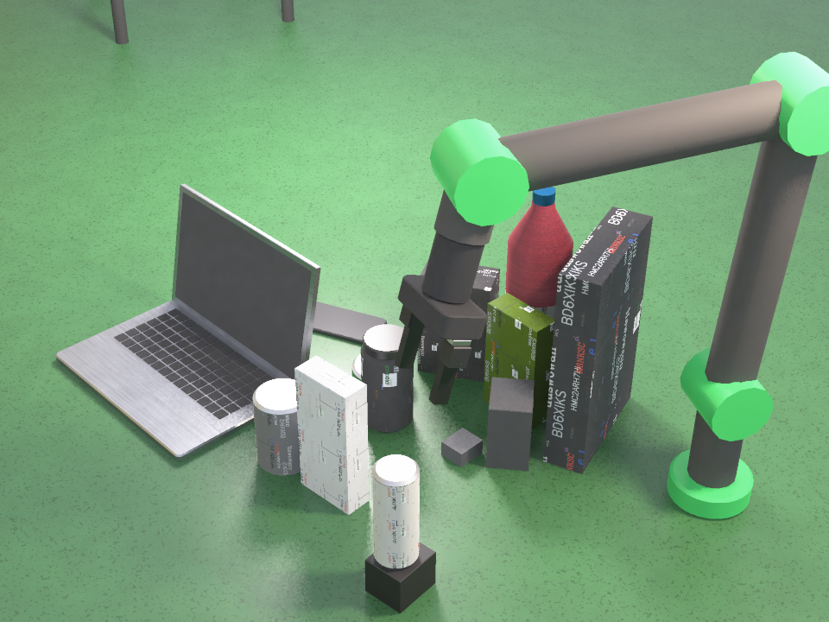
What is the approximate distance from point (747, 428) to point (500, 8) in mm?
1725

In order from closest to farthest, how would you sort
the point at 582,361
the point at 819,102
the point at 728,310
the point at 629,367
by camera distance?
the point at 819,102
the point at 728,310
the point at 582,361
the point at 629,367

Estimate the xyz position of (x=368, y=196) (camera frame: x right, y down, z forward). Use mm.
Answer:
(-82, -204, 2320)

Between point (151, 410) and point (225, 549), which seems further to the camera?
point (151, 410)

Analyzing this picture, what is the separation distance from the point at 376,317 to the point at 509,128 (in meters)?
0.704

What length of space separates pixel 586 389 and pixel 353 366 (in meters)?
0.371

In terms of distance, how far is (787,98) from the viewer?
1.345 meters

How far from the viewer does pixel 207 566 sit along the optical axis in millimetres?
1574

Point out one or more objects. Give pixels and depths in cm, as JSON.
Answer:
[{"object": "box", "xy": [401, 580], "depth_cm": 148.6}]

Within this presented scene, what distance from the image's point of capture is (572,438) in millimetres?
1689

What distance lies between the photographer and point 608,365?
5.517ft

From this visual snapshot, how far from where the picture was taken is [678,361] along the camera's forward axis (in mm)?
1920

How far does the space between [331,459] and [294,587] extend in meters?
0.165

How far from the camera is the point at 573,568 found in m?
1.575

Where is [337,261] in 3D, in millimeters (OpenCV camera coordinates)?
(-127, -82, 2142)

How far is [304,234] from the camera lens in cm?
221.2

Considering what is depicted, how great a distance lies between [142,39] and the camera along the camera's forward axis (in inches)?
114.08

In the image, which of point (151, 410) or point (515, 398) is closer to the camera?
point (515, 398)
